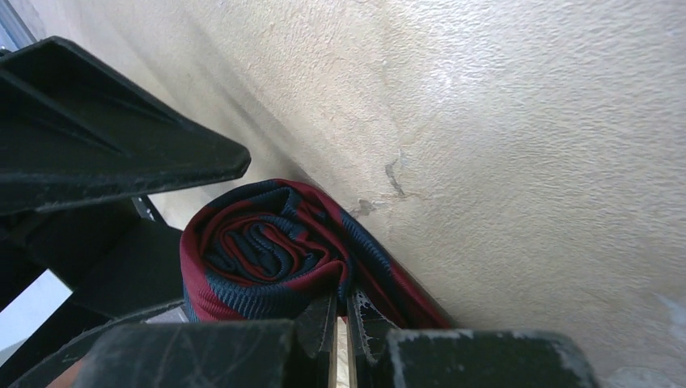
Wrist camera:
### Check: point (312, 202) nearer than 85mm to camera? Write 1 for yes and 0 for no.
0

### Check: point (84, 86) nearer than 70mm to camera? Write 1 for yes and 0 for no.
0

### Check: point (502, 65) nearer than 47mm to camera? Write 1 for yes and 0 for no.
0

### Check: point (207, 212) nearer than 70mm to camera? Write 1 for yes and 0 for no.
0

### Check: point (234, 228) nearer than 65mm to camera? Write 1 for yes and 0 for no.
0

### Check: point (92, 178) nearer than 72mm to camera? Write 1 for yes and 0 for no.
0

